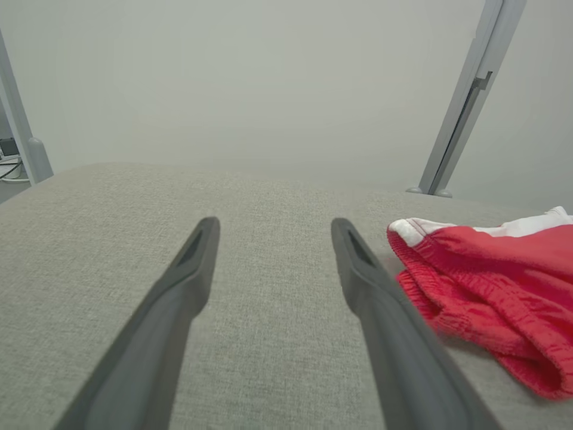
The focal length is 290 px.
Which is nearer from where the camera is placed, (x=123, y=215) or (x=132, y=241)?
(x=132, y=241)

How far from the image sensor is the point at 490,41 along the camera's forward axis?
0.521 m

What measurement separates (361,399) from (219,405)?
0.251 ft

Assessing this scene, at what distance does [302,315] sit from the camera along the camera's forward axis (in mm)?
202

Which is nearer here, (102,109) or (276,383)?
(276,383)

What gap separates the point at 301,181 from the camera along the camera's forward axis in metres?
0.397

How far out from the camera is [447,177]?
2.210ft

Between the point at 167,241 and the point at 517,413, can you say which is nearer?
the point at 517,413

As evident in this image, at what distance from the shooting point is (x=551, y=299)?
18.8 cm

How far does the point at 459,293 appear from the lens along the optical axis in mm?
198

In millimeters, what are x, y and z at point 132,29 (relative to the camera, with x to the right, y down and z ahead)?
(-322, -387, 580)

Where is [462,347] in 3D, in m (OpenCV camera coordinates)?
(0.115, 0.086, 0.190)

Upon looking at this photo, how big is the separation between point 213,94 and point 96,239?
47.6 centimetres

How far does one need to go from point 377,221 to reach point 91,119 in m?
0.742

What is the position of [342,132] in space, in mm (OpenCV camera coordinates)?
(125, -184, 642)

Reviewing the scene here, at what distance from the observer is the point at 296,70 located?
58.5 cm

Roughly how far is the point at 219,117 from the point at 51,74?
41.9 cm

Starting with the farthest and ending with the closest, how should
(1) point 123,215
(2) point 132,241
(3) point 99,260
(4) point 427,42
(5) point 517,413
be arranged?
(4) point 427,42, (1) point 123,215, (2) point 132,241, (3) point 99,260, (5) point 517,413

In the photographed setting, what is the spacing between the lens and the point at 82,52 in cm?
61.8

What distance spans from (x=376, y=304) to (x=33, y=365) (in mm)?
199

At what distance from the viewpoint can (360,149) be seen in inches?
25.91

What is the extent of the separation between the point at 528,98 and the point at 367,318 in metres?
0.720

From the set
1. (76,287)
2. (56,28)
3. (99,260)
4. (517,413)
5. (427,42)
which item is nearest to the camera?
(517,413)
